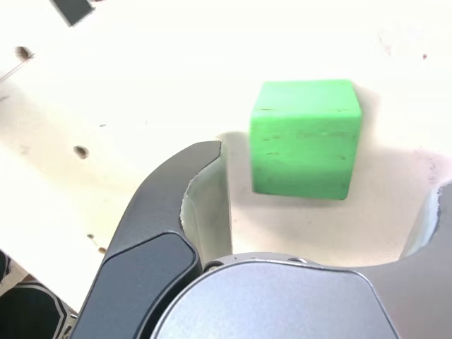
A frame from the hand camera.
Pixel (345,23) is zero centimetres above the table.
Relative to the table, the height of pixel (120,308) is eleven centimetres.
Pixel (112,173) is zero centimetres above the table.
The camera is fourteen centimetres above the table.
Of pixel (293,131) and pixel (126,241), pixel (126,241) is higher.
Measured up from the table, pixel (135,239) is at nine centimetres.
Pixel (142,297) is eleven centimetres above the table.
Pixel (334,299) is ten centimetres above the table.
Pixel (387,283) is ten centimetres above the table.
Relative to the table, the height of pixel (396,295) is ten centimetres.
